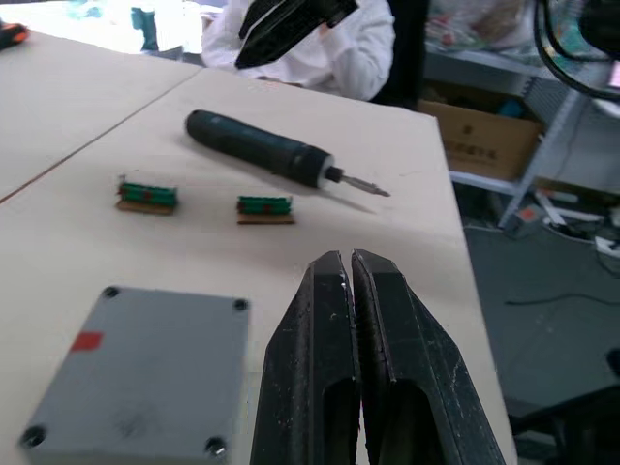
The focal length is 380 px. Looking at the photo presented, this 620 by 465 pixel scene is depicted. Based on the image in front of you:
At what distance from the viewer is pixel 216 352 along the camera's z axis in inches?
6.64

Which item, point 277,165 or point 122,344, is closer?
point 122,344

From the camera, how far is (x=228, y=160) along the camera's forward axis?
411mm

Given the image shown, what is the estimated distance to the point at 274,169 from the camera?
1.294 ft

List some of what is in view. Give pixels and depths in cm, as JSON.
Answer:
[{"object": "box", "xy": [145, 373], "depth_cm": 15.5}]

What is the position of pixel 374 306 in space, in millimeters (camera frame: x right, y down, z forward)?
(12, 14, 70)

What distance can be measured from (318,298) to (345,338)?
0.034 feet

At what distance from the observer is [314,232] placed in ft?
1.111

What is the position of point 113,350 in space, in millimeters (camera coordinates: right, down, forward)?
(-84, 51, 161)

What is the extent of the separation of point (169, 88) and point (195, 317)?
1.466ft

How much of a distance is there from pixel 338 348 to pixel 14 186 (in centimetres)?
35.8

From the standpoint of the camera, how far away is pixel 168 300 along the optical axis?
18.7cm

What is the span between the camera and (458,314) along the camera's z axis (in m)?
0.288

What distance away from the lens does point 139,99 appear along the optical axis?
488mm

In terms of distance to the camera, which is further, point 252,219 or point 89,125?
point 89,125

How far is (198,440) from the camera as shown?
0.455 feet

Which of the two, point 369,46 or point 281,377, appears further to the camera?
point 369,46

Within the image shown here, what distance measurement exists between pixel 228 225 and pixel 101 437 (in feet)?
0.678
